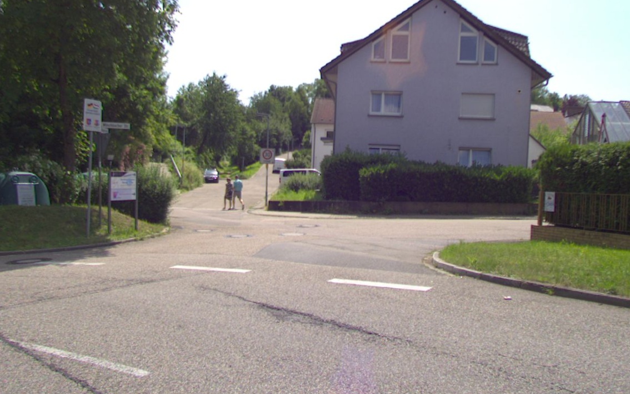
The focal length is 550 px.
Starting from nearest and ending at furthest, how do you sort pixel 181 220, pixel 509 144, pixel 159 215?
pixel 159 215, pixel 181 220, pixel 509 144

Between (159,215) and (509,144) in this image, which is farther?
(509,144)

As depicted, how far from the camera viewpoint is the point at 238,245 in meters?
13.4

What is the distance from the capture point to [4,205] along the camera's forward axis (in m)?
16.4

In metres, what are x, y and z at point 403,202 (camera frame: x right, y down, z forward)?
(3.92, 0.20, 24.71)

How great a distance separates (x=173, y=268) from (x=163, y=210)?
30.4 feet

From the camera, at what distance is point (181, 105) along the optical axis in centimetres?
7973

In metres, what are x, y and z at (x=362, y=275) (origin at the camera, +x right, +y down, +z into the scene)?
(0.75, 1.21, 8.77)

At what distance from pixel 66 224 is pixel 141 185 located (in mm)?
3913

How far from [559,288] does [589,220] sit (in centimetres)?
545

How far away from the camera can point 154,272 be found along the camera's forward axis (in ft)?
30.5

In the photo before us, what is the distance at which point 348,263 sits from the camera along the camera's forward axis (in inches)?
395

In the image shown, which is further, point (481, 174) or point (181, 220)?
point (481, 174)

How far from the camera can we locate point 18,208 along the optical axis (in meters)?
14.2

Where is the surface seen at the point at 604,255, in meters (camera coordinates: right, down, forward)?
(4.62, 0.91, 8.88)

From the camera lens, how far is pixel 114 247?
13.5 metres

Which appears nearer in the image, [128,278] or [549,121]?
[128,278]

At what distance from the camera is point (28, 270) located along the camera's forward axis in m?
9.82

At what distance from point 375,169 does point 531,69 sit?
1061 centimetres

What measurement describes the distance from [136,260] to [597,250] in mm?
8511

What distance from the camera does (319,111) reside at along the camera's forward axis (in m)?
62.2

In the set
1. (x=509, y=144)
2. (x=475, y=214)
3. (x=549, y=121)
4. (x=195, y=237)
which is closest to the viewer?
(x=195, y=237)

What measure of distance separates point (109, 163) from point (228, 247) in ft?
46.6
